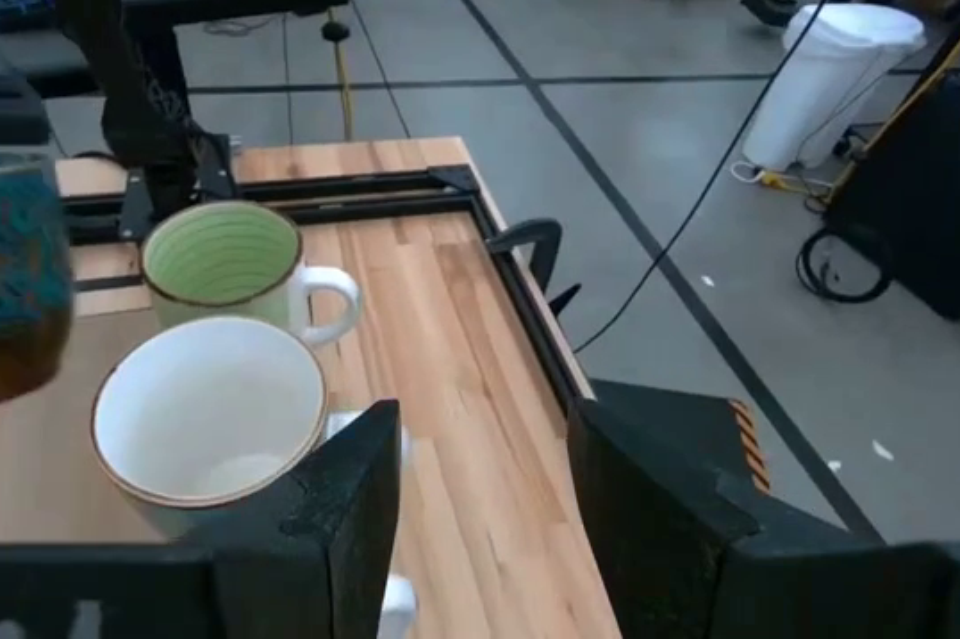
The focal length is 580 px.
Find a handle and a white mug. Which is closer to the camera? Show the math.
Handle: at (323, 279), depth ≈ 33.3 cm
White mug: at (209, 409), depth ≈ 24.8 cm
Depths: 24.8 < 33.3
Answer: white mug
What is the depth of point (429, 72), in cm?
317.5
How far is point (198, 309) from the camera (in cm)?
29.6
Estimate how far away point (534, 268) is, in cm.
75.3
